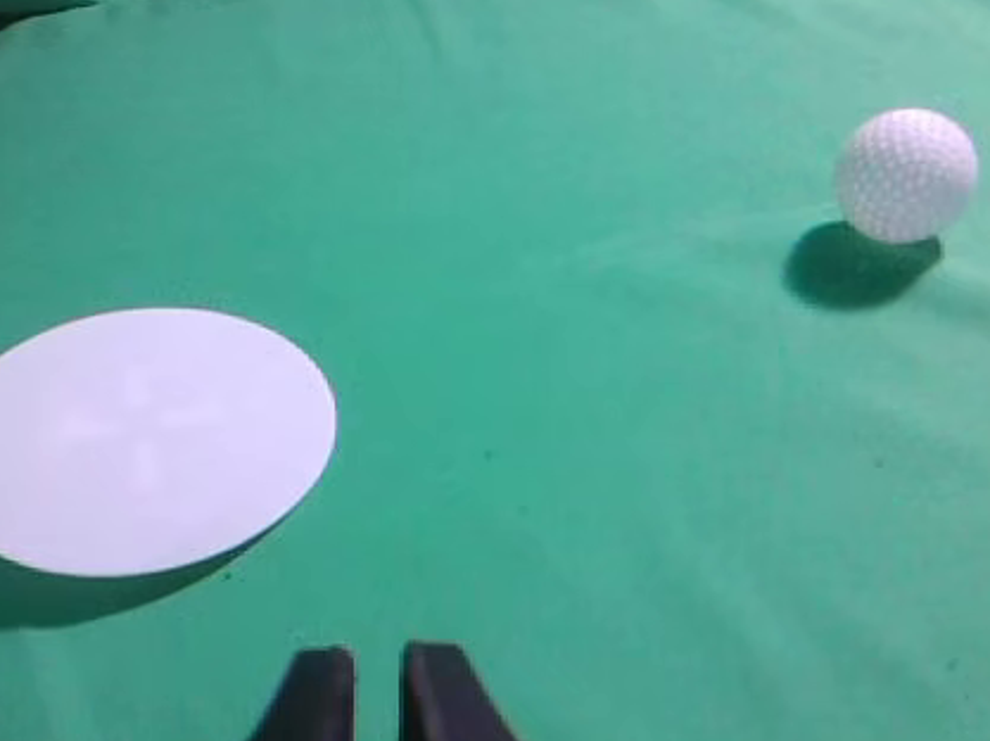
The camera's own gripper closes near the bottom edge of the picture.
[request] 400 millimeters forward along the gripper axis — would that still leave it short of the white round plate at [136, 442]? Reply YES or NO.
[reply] NO
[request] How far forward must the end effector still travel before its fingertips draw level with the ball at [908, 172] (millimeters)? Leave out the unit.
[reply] 250
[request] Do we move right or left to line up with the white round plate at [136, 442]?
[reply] left
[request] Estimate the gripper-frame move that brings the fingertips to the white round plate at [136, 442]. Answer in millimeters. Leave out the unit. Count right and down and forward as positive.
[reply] [-71, 56, 222]
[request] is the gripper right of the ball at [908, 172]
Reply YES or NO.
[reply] NO
